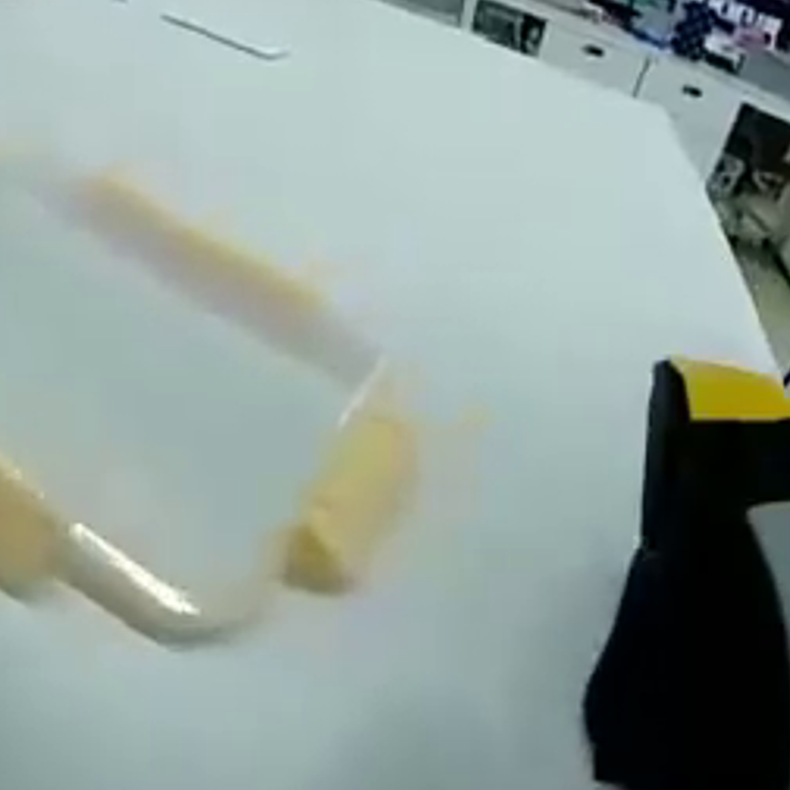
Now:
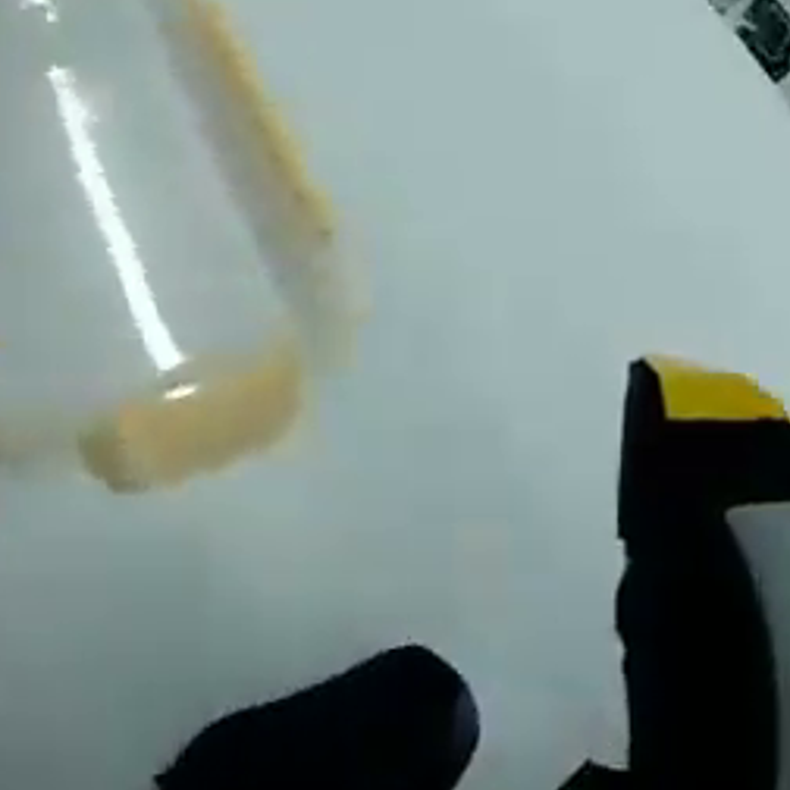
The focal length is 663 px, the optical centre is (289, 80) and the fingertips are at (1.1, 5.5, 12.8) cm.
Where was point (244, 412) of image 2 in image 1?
[387, 475]
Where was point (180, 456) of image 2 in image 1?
[365, 538]
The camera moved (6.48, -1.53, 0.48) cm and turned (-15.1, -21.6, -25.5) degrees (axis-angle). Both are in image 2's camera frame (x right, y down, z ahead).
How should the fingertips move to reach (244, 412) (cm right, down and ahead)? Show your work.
Match in image 1: (387, 475)
Lens distortion: large, but it mostly cancels out here
Corrected for the turn = (387, 475) rotated by (15.1, 21.6, 25.5) degrees = (487, 347)
Parallax in x = 487 - 244 = 243 px
Pixels from centre = 487 - 289 = 198 px
Depth = (focal length * move right - pixels from centre * move ahead) / parallax = (663 * 6.48 - 198 * 0.48) / 243 = (4296.24 - 95.04) / 243 = 4201.2 / 243 = 17.3 cm
Right of the camera ≈ -1.3 cm
Down from the camera ≈ 9.5 cm
Offset = (right, down, depth) - fingertips = (-1.3, 9.5, 17.3) - (1.1, 5.5, 12.8) = (-2.4, 4.0, 4.5) cm
Between the fingers? no
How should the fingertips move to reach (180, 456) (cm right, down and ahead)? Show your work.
Match in image 1: (365, 538)
Lens distortion: large, but it mostly cancels out here
Corrected for the turn = (365, 538) rotated by (15.1, 21.6, 25.5) degrees = (441, 378)
Parallax in x = 441 - 180 = 261 px
Pixels from centre = 441 - 289 = 152 px
Depth = (focal length * move right - pixels from centre * move ahead) / parallax = (663 * 6.48 - 152 * 0.48) / 261 = (4296.24 - 72.96) / 261 = 4223.28 / 261 = 16.2 cm
Right of the camera ≈ -3.0 cm
Down from the camera ≈ 10.5 cm
Offset = (right, down, depth) - fingertips = (-3.0, 10.5, 16.2) - (1.1, 5.5, 12.8) = (-4.1, 5.0, 3.4) cm
Between the fingers? no
